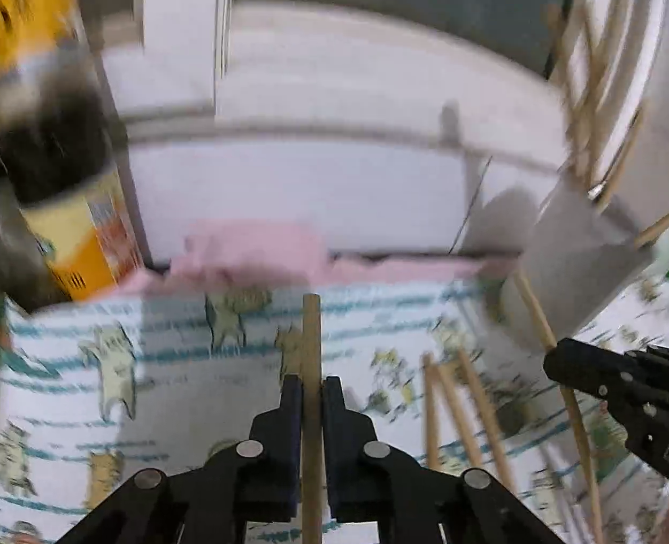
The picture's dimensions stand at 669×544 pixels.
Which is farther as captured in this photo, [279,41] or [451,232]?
[451,232]

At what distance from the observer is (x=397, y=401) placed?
0.17 metres

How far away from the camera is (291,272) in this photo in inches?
8.00

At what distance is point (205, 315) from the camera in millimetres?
164

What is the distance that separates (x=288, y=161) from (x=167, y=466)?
173mm

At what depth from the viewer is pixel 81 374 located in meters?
0.13

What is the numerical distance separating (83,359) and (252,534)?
0.12m

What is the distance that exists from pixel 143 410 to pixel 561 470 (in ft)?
0.85

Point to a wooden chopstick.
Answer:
(312,340)

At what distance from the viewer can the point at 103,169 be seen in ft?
0.43

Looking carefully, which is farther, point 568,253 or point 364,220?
point 364,220

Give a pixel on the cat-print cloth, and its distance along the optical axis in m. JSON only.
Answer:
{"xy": [181, 383], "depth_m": 0.151}

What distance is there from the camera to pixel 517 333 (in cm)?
21.1

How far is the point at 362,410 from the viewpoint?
6.61 inches

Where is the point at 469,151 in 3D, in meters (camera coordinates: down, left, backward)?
(-0.087, -0.097, -0.210)

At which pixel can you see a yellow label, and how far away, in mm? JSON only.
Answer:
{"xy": [70, 235], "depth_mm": 113}

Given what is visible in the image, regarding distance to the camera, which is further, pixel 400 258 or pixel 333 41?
pixel 400 258

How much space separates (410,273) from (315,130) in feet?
0.42

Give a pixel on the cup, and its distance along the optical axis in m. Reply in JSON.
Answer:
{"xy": [576, 265], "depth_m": 0.153}

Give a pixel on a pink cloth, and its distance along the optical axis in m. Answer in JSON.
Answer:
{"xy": [255, 249], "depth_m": 0.201}

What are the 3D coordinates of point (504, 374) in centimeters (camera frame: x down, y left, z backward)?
(6.8, -12.0, -20.0)

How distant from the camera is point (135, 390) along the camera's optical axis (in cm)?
14.0

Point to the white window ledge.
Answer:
(309, 121)
